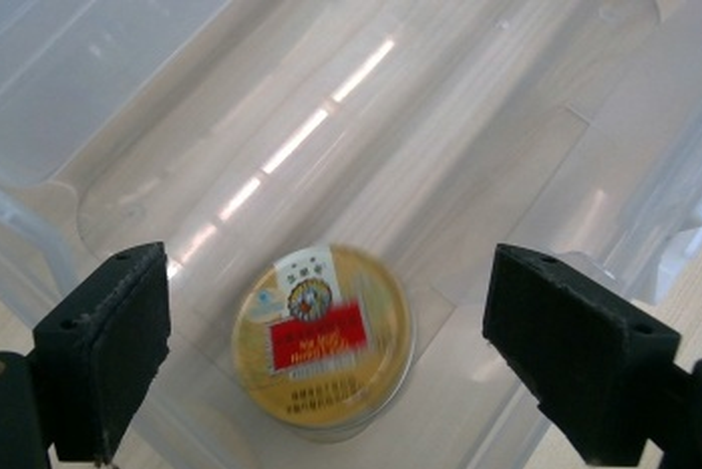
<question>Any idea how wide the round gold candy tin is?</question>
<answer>~7.7 cm</answer>
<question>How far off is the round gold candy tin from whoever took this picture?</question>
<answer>~17.9 cm</answer>
